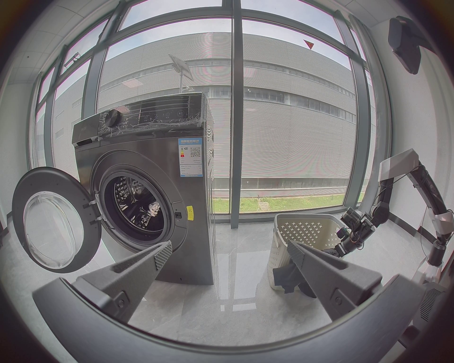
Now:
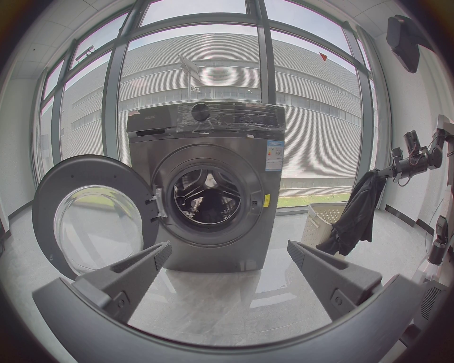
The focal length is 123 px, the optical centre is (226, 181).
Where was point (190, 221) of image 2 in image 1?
[131, 227]
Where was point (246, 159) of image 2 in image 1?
[157, 164]
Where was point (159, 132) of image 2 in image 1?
[90, 141]
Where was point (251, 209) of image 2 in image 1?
[176, 221]
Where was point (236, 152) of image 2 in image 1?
[146, 156]
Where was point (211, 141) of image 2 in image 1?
[123, 147]
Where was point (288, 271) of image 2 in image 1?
[245, 291]
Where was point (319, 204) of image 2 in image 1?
[290, 215]
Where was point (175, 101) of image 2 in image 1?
hidden
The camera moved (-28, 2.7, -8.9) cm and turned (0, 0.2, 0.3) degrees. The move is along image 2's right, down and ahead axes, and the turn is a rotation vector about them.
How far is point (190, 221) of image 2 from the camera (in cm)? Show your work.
Same point in image 1: (131, 227)
Lens distortion: too large to triangulate
Depth by eye ≈ 57.0 cm
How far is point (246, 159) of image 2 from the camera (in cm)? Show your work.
Same point in image 1: (157, 164)
Lens distortion: too large to triangulate
Depth by eye ≈ 42.7 cm
